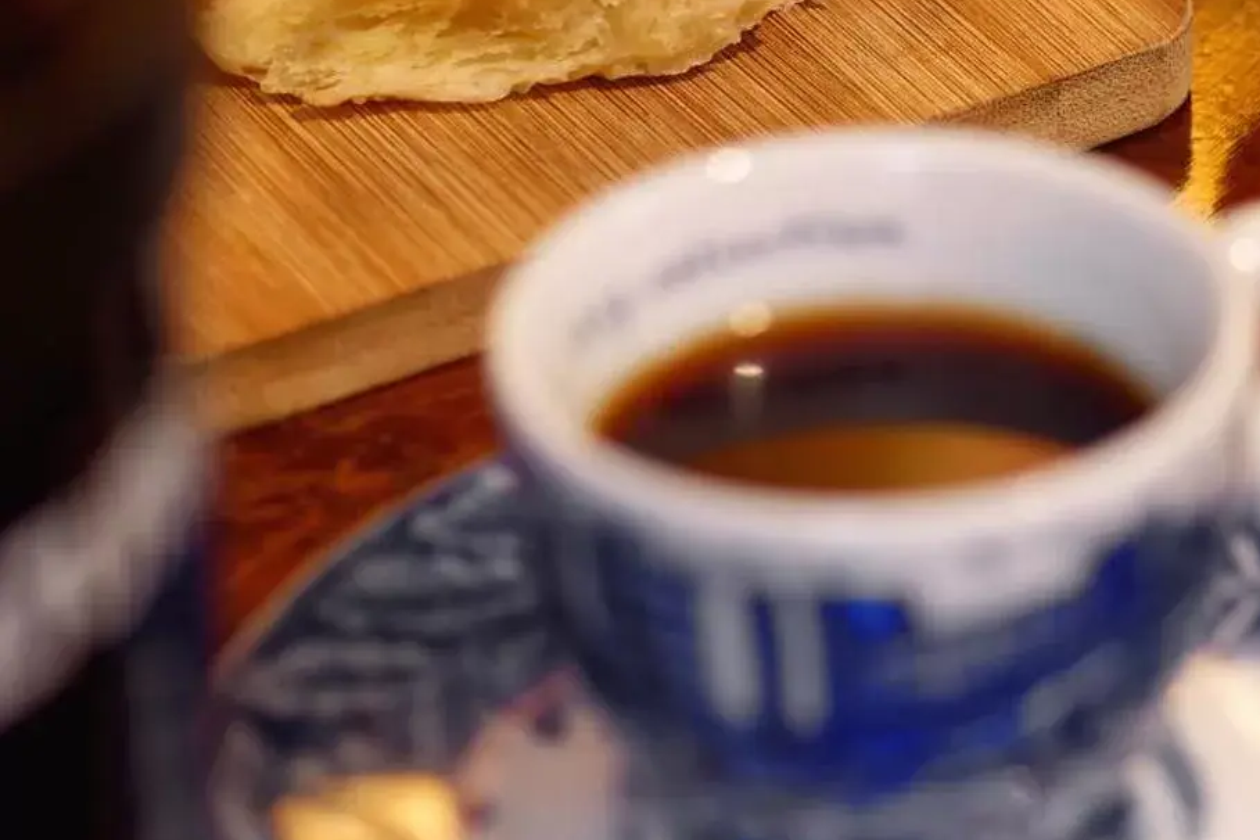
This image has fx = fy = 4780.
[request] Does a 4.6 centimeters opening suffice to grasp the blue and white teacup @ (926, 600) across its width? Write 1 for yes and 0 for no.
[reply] 0
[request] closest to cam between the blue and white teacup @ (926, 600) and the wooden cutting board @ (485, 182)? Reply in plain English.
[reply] Of the blue and white teacup @ (926, 600) and the wooden cutting board @ (485, 182), the one in front from the camera's view is the blue and white teacup.
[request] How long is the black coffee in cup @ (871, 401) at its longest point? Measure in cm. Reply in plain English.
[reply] Judging from the image, the black coffee in cup @ (871, 401) is about 5.8 centimeters long.
